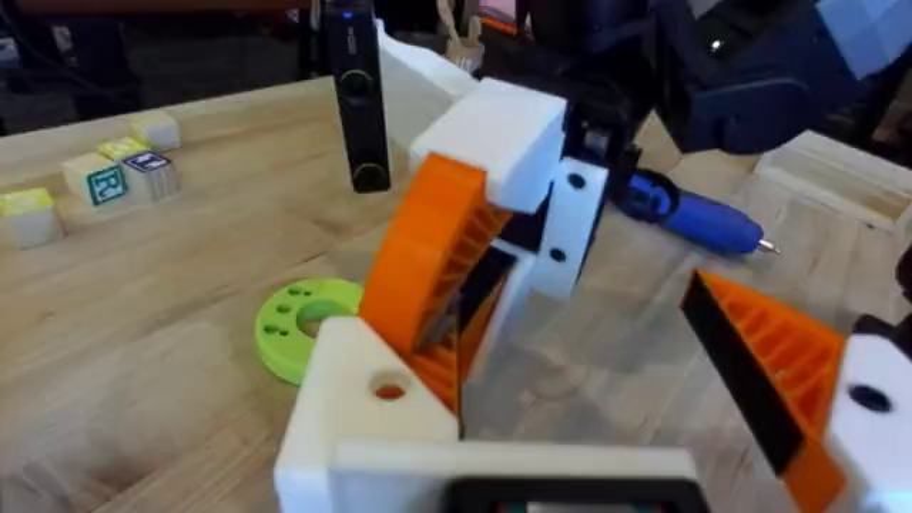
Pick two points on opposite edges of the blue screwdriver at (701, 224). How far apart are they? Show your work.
Actual size ≈ 4.6 cm
Endpoints: (694, 241), (712, 199)
Apparent size = √((712 − 694)² + (241 − 199)²) = 46 px
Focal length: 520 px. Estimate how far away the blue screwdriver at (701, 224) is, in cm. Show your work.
Distance = focal length × actual size ÷ apparent size = 520 × 4.6 ÷ 46 = 52.0 cm
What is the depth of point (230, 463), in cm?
27.8
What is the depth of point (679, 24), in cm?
23.0
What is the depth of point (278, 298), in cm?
35.6
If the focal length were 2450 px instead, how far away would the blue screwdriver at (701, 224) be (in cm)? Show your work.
Distance = focal length × actual size ÷ apparent size = 2450 × 4.6 ÷ 46 = 245.0 cm
